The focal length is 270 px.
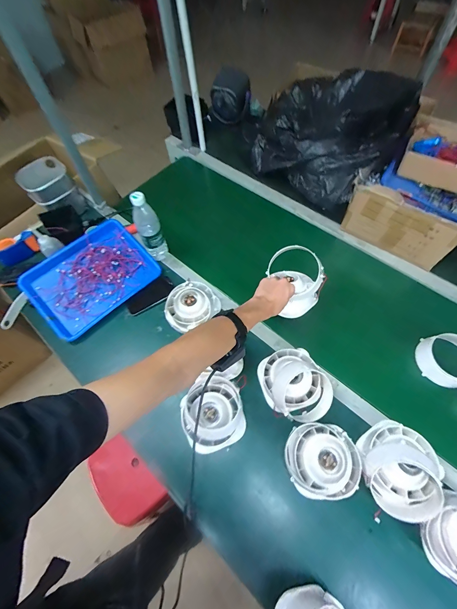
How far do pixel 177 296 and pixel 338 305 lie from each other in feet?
1.493

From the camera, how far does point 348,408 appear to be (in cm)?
62.6

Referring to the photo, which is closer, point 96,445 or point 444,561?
point 96,445

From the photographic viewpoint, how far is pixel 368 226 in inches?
30.96

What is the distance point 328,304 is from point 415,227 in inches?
11.60

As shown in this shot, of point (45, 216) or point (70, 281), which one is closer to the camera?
point (70, 281)

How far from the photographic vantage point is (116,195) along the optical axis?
3.617ft

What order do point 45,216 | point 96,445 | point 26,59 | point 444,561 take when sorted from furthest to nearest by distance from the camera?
point 45,216
point 26,59
point 444,561
point 96,445

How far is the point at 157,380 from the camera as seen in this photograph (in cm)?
32.2

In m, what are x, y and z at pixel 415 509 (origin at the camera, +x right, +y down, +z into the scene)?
(0.348, 0.381, 0.500)

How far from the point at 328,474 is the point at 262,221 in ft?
2.564

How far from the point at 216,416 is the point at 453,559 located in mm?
477

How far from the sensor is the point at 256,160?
3.177ft

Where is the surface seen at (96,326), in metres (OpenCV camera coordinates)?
(-0.368, 0.061, 0.753)

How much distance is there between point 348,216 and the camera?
32.09 inches

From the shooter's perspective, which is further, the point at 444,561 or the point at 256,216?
the point at 256,216

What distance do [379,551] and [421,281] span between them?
0.666 m

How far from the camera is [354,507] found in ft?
1.783

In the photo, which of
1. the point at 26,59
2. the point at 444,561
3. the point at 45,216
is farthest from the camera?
the point at 45,216

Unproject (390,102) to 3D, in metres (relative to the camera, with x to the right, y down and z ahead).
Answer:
(0.461, -0.574, 0.764)

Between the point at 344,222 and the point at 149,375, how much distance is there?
774 millimetres

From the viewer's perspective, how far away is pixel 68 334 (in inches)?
29.82

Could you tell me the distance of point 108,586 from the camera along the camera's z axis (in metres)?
0.431
